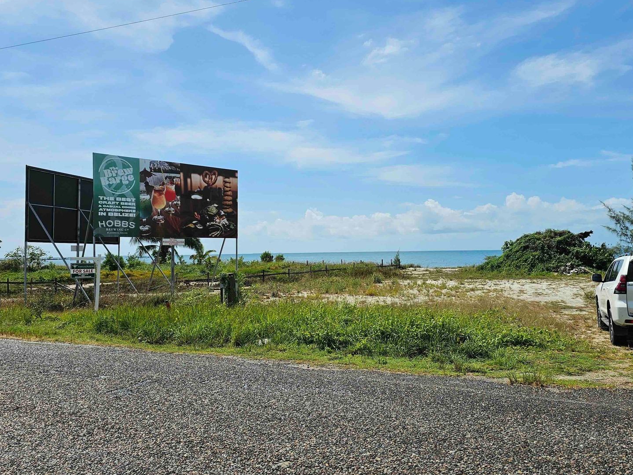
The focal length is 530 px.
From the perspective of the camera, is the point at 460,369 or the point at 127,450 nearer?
the point at 127,450

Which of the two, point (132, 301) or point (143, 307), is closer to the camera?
point (143, 307)

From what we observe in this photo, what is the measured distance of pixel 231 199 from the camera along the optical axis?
78.4 ft

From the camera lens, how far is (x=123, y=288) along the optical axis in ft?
86.2

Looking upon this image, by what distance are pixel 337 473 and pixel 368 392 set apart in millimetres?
2545

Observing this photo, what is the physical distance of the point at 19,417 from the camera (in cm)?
592

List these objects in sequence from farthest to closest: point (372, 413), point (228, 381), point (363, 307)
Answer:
point (363, 307) > point (228, 381) > point (372, 413)

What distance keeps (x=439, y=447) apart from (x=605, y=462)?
132 centimetres

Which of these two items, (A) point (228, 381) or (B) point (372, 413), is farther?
(A) point (228, 381)

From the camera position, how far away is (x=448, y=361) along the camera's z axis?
8950 millimetres

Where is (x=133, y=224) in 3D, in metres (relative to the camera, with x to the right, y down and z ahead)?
(-7.03, -0.50, 21.12)

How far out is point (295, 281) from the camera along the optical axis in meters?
31.6

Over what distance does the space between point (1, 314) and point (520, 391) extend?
1606 centimetres

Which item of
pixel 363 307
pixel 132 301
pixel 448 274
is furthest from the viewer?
pixel 448 274

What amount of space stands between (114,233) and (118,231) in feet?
0.53

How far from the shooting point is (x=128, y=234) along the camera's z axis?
20.9 meters

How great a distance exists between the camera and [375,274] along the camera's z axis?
3692 cm

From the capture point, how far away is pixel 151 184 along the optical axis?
21.6 meters

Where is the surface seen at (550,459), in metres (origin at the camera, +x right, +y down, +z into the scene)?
(1.90, 1.81, 4.25)

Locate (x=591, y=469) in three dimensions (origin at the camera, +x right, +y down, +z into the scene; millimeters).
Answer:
(2132, 1800, 4025)

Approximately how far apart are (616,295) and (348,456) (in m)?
8.24

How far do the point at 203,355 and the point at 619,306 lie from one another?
8153mm

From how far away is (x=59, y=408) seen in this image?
6.21 metres
